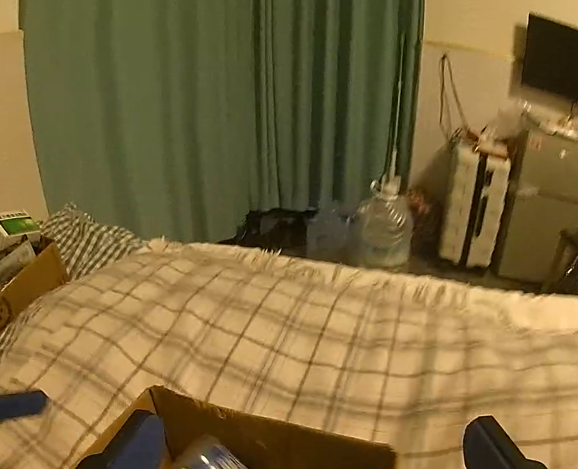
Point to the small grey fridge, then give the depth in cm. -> (538, 222), 165 centimetres
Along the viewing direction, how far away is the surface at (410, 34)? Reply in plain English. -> That's 191 centimetres.
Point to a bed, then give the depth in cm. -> (379, 362), 42 centimetres
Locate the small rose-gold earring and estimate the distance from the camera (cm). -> This image doesn't seem to have a small rose-gold earring in it.
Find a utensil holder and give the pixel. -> There isn't a utensil holder in this view.
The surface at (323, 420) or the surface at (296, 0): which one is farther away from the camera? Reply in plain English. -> The surface at (296, 0).
